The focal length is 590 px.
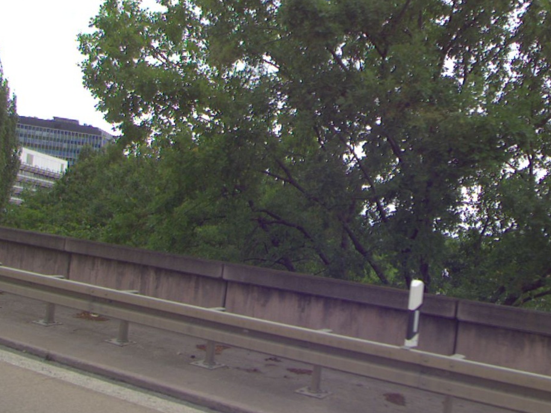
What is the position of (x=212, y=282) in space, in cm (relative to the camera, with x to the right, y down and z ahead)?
(-80, 95, 776)

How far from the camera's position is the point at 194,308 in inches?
266

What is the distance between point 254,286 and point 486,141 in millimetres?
3261

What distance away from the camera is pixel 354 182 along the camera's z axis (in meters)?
9.52

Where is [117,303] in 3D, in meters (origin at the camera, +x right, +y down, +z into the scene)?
(-1.75, 1.06, 6.84)

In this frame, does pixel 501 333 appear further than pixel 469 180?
No

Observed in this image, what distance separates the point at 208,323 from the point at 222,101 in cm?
426

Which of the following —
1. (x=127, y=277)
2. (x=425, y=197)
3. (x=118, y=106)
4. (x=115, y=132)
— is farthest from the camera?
(x=118, y=106)

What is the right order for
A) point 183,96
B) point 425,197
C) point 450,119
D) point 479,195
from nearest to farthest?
point 450,119
point 425,197
point 183,96
point 479,195

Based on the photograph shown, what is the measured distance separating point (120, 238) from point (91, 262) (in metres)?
1.45

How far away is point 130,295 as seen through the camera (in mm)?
7112

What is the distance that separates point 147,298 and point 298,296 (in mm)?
1777

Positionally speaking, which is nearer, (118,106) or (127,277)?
(127,277)

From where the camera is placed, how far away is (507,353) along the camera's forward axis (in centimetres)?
573

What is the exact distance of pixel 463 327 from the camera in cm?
595

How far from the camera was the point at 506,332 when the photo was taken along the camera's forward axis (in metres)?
5.73

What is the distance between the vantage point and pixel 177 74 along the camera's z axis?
10106 millimetres

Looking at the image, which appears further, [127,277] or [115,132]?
[115,132]

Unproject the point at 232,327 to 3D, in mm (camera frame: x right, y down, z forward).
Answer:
(-424, 1157, 5930)

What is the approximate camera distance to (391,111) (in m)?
6.91

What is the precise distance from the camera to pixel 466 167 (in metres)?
6.95

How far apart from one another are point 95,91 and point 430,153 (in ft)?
23.1

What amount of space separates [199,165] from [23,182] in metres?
65.1
